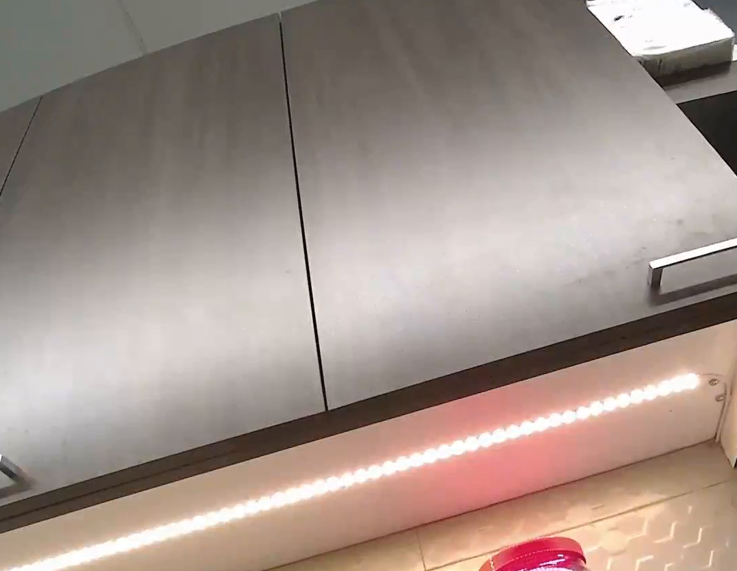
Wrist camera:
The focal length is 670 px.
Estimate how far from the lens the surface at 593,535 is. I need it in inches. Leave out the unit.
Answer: 29.9
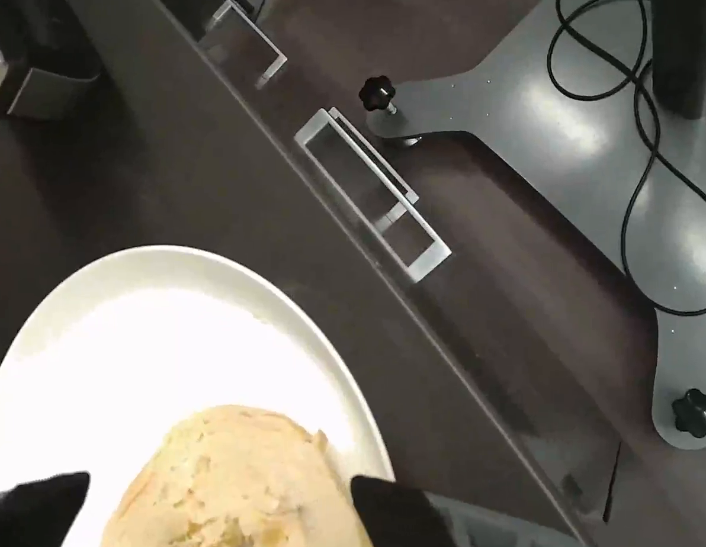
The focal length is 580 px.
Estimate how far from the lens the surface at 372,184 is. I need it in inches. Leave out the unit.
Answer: 11.9
